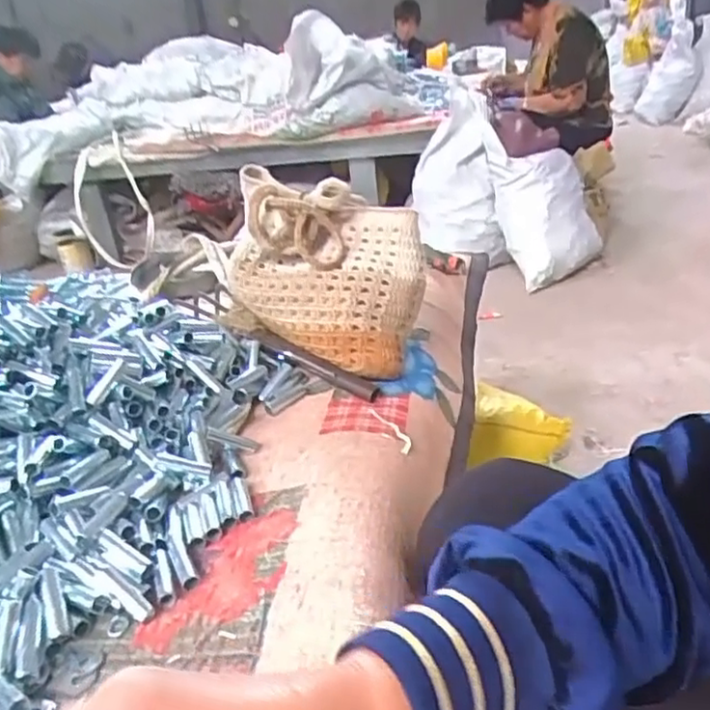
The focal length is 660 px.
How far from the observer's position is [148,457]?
51.2 centimetres

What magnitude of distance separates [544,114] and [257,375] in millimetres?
2388

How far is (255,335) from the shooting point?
2.181ft

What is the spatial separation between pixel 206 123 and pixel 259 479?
8.361 ft

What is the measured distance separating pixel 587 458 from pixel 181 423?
1.051m

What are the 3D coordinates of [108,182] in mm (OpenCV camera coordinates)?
(-974, -680, 2626)

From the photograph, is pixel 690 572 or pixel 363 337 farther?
pixel 363 337

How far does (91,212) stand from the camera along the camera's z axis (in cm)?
270.4

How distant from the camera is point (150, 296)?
0.836 meters

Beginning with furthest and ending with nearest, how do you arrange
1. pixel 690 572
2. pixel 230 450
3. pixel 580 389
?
pixel 580 389
pixel 230 450
pixel 690 572

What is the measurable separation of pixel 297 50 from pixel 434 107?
0.652 metres

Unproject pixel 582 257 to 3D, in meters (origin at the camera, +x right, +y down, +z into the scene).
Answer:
(0.792, -0.341, 2.316)

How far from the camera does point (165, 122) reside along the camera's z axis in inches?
106.57

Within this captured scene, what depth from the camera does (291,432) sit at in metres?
0.560

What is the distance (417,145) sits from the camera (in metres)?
2.630

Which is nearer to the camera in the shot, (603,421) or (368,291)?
(368,291)

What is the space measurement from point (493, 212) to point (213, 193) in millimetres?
1004

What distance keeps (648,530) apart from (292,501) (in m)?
0.250

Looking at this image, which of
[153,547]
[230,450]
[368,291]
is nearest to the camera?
[153,547]

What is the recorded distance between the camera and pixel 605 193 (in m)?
2.734

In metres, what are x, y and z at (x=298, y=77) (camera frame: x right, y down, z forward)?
(-0.197, -0.969, 2.322)

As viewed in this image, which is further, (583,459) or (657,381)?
(657,381)

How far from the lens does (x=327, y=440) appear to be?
535 millimetres
